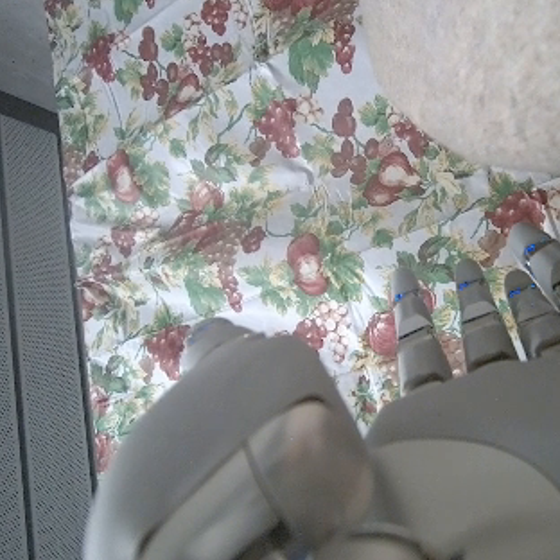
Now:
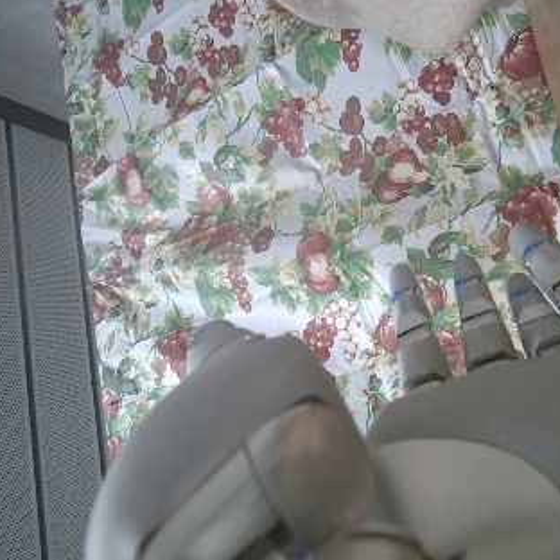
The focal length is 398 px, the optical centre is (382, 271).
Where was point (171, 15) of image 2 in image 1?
[163, 10]
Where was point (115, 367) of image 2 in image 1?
[104, 364]
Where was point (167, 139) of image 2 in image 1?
[158, 136]
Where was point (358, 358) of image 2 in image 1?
[347, 359]
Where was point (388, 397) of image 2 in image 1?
[377, 398]
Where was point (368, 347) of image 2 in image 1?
[357, 349]
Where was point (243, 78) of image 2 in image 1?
[235, 76]
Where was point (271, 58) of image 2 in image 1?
[264, 57]
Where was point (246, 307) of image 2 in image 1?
[237, 307]
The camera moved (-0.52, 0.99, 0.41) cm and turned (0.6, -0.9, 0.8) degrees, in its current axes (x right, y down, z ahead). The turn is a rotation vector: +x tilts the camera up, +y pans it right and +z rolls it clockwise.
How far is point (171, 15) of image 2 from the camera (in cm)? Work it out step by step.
Same point in image 1: (163, 10)
Lens distortion: small, but non-square pixels can throw off triangulation
Depth by eye ~ 74.2 cm
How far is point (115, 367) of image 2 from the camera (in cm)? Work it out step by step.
Same point in image 1: (104, 364)
Lens distortion: small, but non-square pixels can throw off triangulation
Depth by eye ~ 72.0 cm
